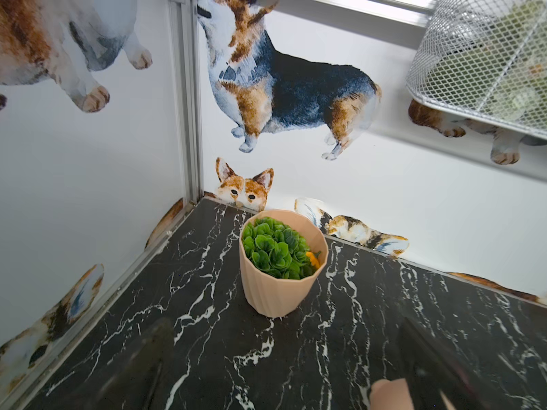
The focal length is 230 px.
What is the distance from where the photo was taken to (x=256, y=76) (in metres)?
0.43

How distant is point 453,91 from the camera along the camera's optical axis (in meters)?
0.27

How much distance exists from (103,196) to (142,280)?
14.1 centimetres

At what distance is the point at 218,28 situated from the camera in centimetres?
40.7

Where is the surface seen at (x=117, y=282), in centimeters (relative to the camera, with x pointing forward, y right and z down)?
(43.2, -27.9, 13.1)

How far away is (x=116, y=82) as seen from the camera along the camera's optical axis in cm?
33.2

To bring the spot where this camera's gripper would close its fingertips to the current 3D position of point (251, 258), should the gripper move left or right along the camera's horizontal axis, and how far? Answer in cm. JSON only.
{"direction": "left", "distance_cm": 3.6}

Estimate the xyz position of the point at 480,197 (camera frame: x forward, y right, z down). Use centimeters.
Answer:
(43.6, 41.6, -1.4)

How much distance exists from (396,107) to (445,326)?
39.2 cm

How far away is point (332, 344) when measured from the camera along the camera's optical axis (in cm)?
36.5

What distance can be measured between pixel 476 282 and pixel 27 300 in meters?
0.82

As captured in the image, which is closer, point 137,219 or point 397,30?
point 397,30

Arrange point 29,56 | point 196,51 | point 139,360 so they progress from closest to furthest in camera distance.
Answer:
1. point 139,360
2. point 29,56
3. point 196,51

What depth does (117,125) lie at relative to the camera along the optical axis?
35.5 centimetres

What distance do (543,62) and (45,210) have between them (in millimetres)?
579

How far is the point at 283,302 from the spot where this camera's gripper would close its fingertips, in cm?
25.5

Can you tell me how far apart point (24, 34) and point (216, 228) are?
36.3 centimetres

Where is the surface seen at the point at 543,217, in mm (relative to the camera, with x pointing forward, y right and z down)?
(421, 532, 23)

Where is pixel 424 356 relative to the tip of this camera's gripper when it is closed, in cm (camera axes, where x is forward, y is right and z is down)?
(-1.8, 4.7, 0.1)

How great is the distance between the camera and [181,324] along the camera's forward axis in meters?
0.36

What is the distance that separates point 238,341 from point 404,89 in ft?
1.55

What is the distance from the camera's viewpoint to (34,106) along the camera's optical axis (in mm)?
252

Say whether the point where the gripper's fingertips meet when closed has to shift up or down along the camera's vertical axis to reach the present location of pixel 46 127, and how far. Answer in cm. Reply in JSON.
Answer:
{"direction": "up", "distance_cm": 13.0}

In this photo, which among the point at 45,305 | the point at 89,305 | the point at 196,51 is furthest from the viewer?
the point at 196,51

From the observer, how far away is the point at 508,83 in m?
0.24

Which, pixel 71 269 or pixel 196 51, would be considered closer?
pixel 71 269

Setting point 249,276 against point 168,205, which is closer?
point 249,276
